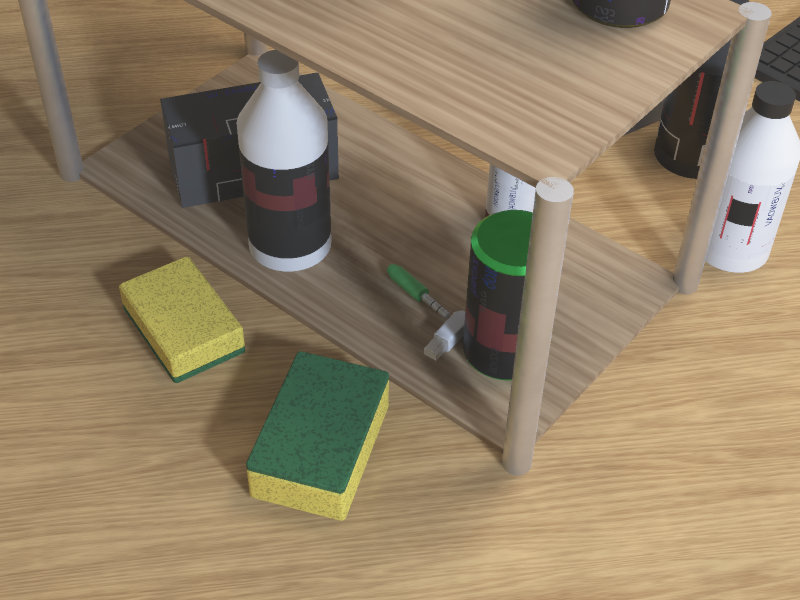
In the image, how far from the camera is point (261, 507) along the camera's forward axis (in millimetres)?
890

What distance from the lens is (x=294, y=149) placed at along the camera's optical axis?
94.8 cm

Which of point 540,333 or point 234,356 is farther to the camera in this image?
point 234,356

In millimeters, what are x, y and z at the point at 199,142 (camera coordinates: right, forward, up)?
(-165, 1045, 130)

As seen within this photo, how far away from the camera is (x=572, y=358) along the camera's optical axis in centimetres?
98.1

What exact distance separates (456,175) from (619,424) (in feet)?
0.964

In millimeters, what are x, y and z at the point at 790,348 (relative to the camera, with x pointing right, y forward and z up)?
(307, 1000, -38)

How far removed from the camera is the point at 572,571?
2.818ft

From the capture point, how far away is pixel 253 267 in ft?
3.422

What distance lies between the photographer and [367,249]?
3.476 ft

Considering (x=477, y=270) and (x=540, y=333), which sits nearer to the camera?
(x=540, y=333)

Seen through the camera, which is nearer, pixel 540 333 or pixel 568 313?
pixel 540 333

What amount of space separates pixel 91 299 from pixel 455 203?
0.317 m

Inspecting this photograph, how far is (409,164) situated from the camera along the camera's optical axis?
3.721ft

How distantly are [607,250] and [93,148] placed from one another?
0.470m

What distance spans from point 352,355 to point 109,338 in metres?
0.192

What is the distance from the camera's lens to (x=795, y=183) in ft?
3.721
